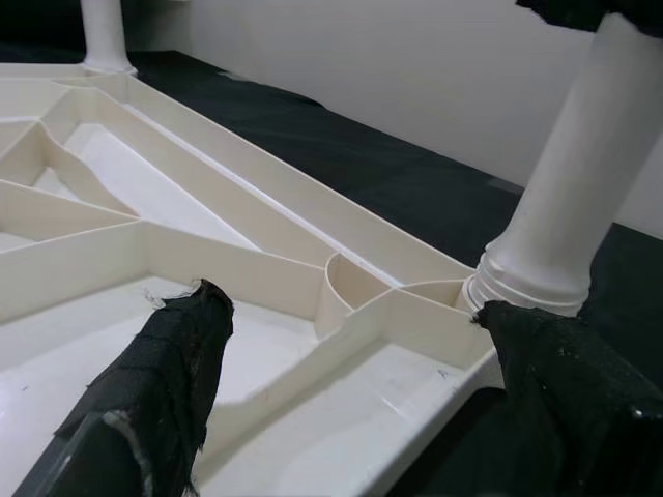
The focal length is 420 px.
Identify whichever of point (x=117, y=90) and point (x=35, y=352) lies farther from the camera. point (x=117, y=90)
Tell me how far into the scene point (x=173, y=463) sits, measured from the camera. (Unit: millimeters) Just the number. 68
Which is the more distant of point (x=106, y=70) and point (x=454, y=164)? point (x=454, y=164)
How far would I have to move to get from point (x=117, y=90) to point (x=106, y=70) in a straight line, in millimeters? Just the number. 22
Which is at a greater distance from the camera, point (x=94, y=135) or point (x=354, y=257)? point (x=94, y=135)
Tell me the distance between point (x=94, y=135) and point (x=454, y=164). (Unit: millimeters) Just the number. 396
